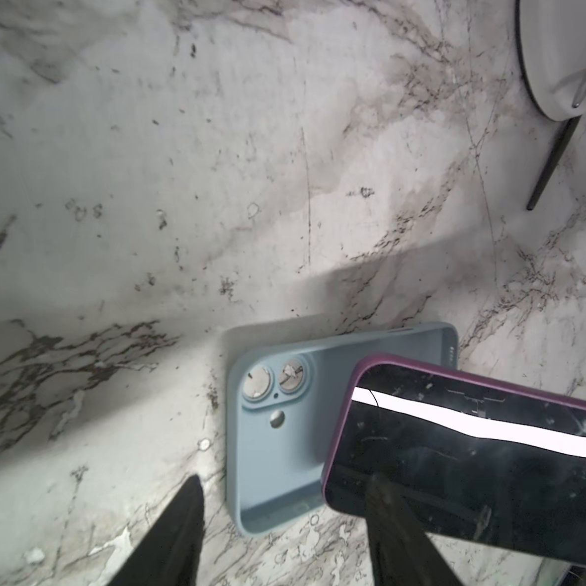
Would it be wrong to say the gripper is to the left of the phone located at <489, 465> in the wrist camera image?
no

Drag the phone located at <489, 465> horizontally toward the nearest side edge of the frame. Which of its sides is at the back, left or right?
left

